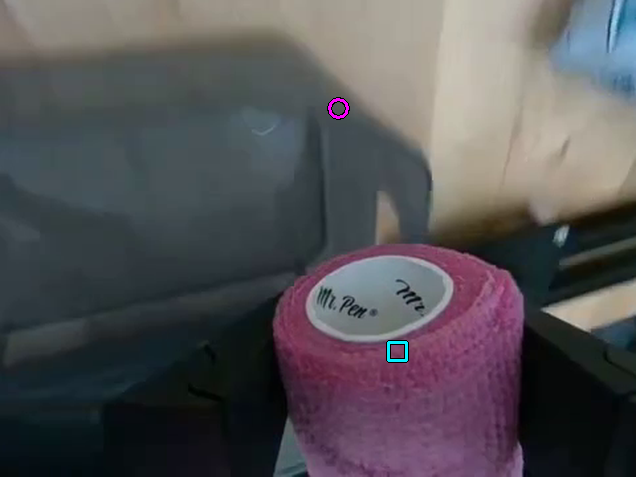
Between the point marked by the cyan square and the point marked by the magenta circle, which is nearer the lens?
The point marked by the cyan square
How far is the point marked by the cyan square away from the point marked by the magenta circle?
~4.9 inches
